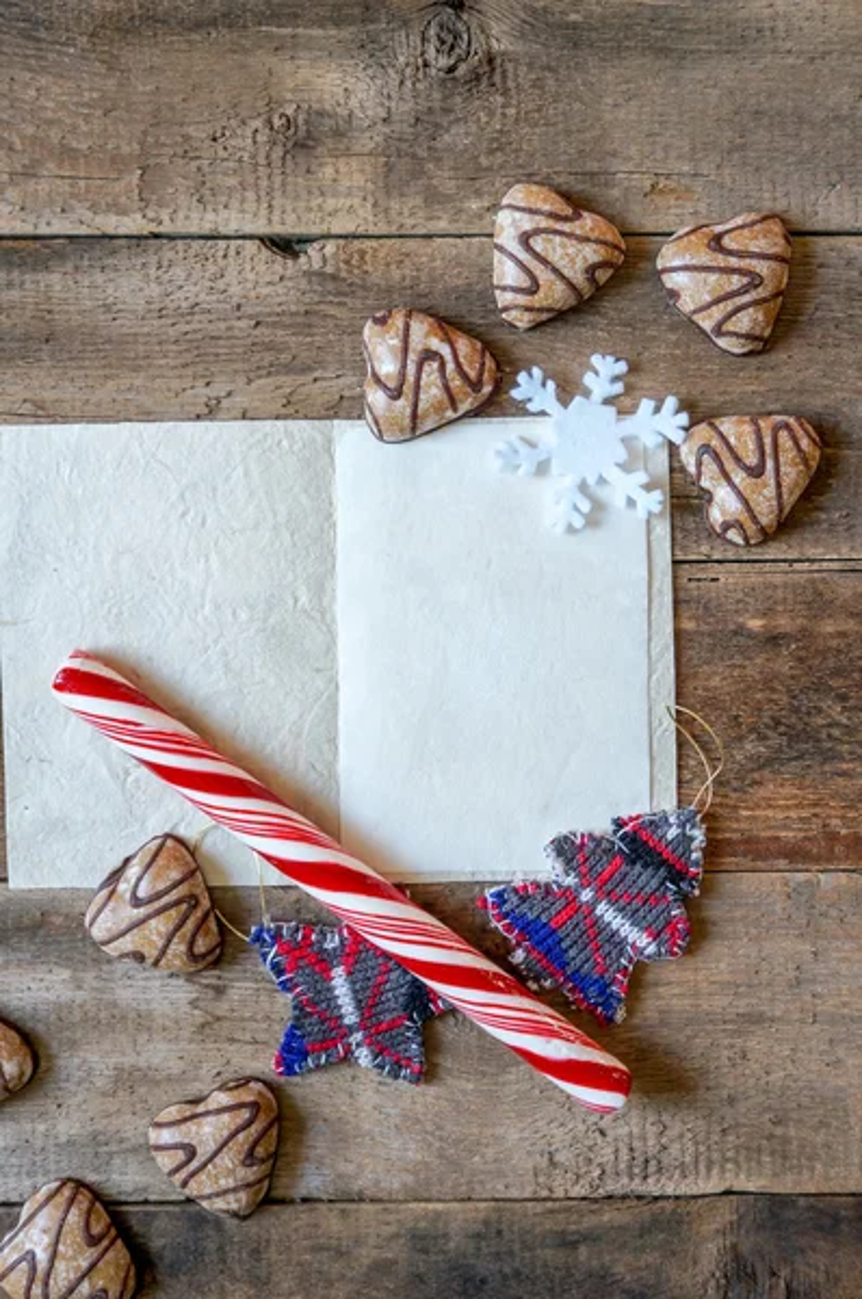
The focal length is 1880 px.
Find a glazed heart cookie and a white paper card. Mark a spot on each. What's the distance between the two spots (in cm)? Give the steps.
Glazed heart cookie: pixel (219, 1146), depth ≈ 68.2 cm
White paper card: pixel (488, 659), depth ≈ 70.0 cm
Difference across the image ≈ 20.2 cm
Depth difference = 70.0 − 68.2 = 1.8 cm
Straight-line distance = √(difference across the image² + depth difference²) = √(20.2² + 1.8²) = 20.3 cm
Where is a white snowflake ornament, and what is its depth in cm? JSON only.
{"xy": [590, 442], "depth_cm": 69.8}
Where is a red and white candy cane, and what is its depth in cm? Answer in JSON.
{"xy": [341, 882], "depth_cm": 66.8}
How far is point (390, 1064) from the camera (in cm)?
69.2
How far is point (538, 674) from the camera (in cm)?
70.0
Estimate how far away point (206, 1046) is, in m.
0.698
